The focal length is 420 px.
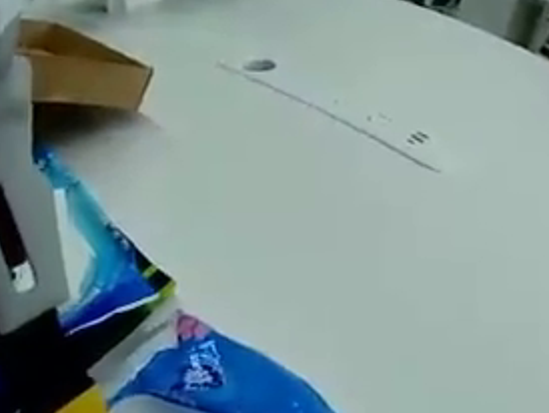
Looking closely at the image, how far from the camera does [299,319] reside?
21.6cm

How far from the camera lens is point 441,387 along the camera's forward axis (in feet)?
0.60

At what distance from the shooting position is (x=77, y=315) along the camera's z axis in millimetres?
173

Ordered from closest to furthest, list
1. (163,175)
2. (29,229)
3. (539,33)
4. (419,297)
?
(29,229)
(419,297)
(163,175)
(539,33)

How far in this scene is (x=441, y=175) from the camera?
0.33 m

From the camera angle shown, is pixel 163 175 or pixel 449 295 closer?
pixel 449 295

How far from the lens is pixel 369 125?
380 mm

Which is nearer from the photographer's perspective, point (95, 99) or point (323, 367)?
point (323, 367)

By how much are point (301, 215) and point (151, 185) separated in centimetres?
11.4

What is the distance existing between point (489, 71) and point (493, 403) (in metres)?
0.54

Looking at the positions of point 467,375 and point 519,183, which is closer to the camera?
point 467,375

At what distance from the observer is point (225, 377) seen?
0.500 ft

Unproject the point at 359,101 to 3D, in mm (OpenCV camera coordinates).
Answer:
(83, -110, 419)

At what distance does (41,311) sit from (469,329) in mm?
211

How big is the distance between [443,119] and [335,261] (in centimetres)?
24.1

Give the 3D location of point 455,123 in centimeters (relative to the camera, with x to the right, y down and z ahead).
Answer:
(18.0, -9.2, 40.1)

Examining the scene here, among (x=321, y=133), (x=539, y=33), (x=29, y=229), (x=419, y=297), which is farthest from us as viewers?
(x=539, y=33)

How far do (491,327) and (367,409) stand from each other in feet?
0.31

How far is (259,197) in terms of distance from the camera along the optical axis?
0.962 ft

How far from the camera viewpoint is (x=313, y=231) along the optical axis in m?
0.27

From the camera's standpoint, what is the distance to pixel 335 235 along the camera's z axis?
266mm

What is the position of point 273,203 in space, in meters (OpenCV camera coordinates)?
(-0.001, -0.002, 0.288)

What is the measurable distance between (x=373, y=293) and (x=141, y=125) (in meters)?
0.26
